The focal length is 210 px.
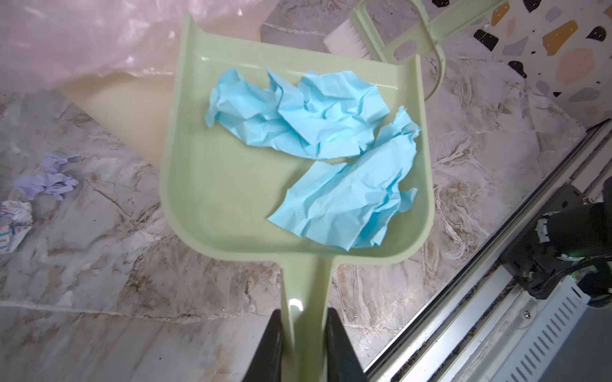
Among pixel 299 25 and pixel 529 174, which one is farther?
pixel 299 25

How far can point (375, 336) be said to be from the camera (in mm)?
276

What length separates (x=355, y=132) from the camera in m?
0.117

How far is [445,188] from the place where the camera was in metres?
0.352

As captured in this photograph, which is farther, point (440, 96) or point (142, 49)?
point (440, 96)

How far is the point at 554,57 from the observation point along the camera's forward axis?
45.1cm

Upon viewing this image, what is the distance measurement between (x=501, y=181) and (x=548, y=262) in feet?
0.418

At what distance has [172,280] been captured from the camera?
27.9 centimetres

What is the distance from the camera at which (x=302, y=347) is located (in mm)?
72

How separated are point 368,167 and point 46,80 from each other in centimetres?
17.7

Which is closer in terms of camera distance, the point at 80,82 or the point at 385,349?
the point at 80,82

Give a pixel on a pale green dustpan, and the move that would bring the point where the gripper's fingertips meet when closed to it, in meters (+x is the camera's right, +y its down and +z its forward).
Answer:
(228, 198), offset (-0.036, -0.052, 0.014)

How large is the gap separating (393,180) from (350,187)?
0.023 meters

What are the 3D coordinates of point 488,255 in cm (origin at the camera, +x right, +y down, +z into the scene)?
(28.0, 7.6, 32.2)

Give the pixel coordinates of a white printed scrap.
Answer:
(13,222)

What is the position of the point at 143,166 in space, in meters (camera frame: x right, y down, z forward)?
(-0.241, -0.050, 0.326)

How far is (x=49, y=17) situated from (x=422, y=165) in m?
0.188

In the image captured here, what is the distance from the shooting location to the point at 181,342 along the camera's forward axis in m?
0.258

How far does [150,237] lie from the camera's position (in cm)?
29.4
